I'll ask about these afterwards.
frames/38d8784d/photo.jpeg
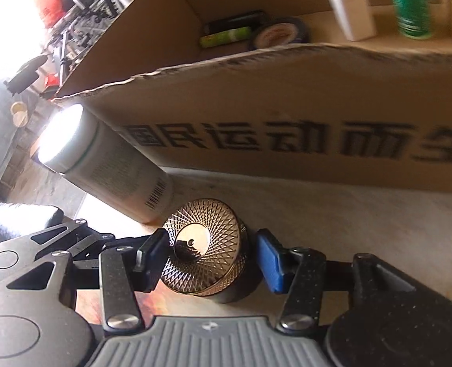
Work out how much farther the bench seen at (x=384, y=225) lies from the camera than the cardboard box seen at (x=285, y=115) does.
2.9 centimetres
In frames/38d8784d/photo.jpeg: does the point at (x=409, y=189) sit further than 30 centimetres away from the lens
No
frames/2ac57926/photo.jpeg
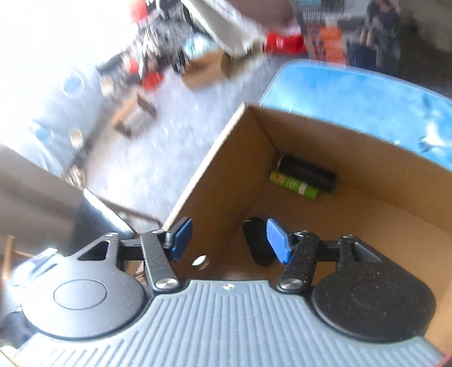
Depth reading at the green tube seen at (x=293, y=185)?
32.0 centimetres
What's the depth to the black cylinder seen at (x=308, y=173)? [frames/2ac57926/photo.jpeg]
30.0 centimetres
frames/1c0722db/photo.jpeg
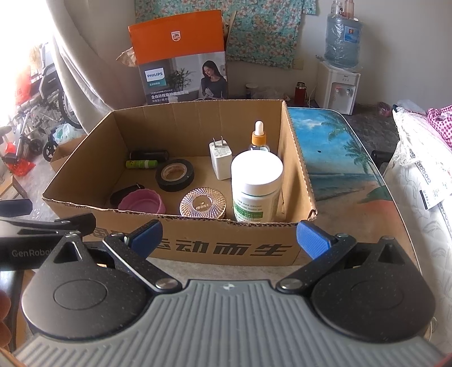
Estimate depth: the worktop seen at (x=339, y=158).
37.5 centimetres
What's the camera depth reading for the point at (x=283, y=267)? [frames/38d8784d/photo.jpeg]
9.9 centimetres
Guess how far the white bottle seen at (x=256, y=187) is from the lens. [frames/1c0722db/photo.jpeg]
19.3 centimetres
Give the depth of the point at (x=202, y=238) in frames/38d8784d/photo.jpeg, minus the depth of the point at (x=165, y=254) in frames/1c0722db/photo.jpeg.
-9.5 centimetres
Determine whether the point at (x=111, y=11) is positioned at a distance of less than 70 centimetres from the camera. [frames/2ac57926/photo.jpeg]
No
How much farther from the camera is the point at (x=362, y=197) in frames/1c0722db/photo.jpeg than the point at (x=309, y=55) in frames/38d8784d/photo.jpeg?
21.4 centimetres
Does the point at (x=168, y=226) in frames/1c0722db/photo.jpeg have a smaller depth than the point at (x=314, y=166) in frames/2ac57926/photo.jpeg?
Yes
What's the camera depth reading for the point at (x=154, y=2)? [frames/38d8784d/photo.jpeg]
28.5 centimetres
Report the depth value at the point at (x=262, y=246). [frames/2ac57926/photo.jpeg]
30.8 centimetres
